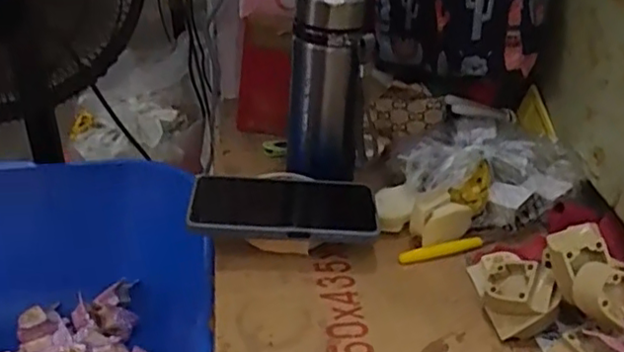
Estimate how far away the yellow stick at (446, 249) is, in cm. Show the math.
Endpoints: (398, 259), (483, 241)
Real size ≈ 7.7 cm
Apparent size = √((483 − 398)² + (259 − 241)²) = 87 px
Focal length ≈ 650 px
Depth = focal length × real size ÷ apparent size = 650 × 7.7 ÷ 87 = 57.5 cm
